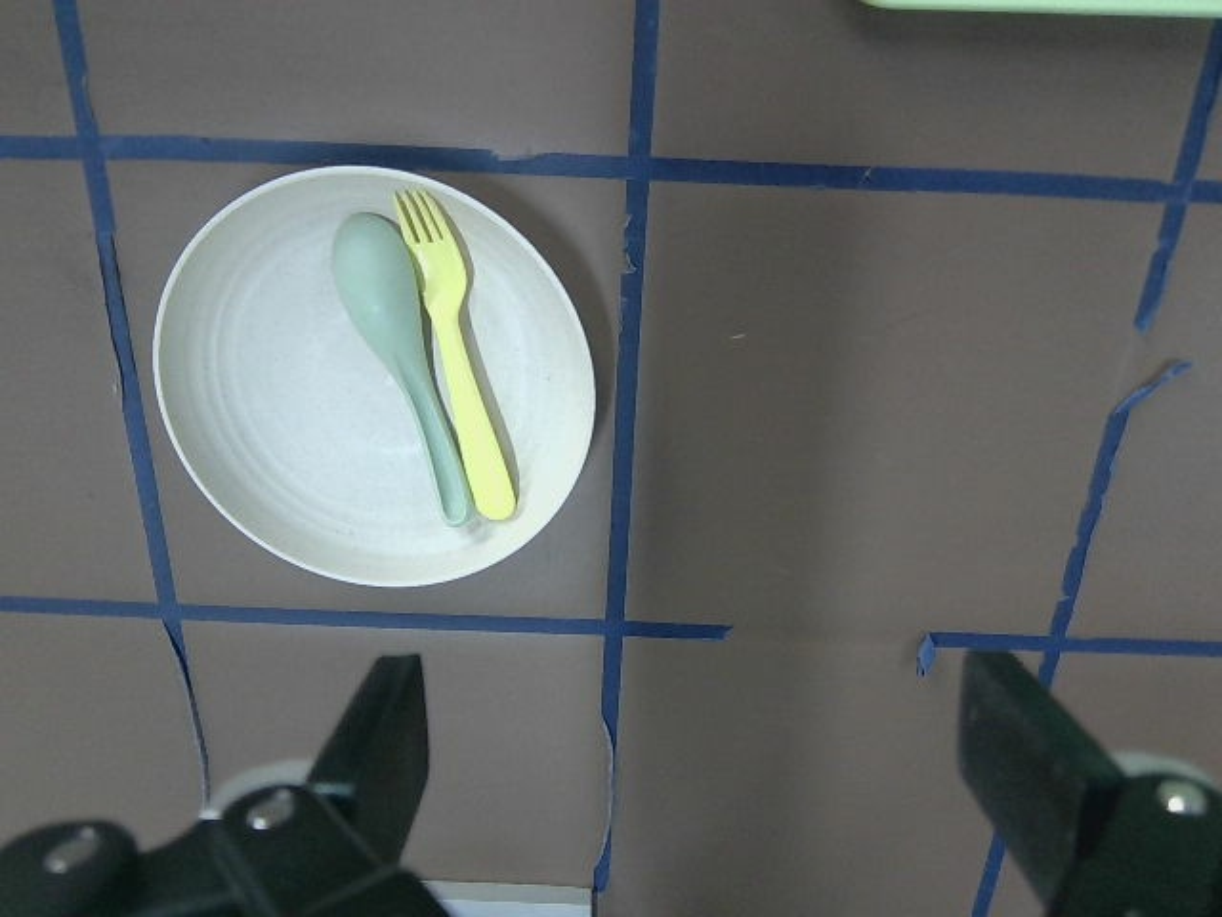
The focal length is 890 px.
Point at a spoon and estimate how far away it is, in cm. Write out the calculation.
Position in the image: (403, 335)
Endpoints: (352, 217), (472, 518)
Size in pixels = √((472 - 352)² + (518 - 217)²) = 324 px
Physical size ≈ 15.0 cm
Distance = focal length · physical size / size in pixels = 890 · 15.0 / 324 = 41.2 cm
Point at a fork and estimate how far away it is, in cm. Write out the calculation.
Position in the image: (461, 373)
Endpoints: (420, 191), (505, 520)
Size in pixels = √((505 - 420)² + (520 - 191)²) = 340 px
Physical size ≈ 15.7 cm
Distance = focal length · physical size / size in pixels = 890 · 15.7 / 340 = 41.1 cm
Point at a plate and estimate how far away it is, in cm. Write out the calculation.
Position in the image: (270, 402)
Endpoints: (214, 217), (532, 536)
Size in pixels = √((532 - 214)² + (536 - 217)²) = 450 px
Physical size ≈ 19.8 cm
Distance = focal length · physical size / size in pixels = 890 · 19.8 / 450 = 39.2 cm
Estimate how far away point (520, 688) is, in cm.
49.8
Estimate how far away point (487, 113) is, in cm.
38.5
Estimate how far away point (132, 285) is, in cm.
41.4
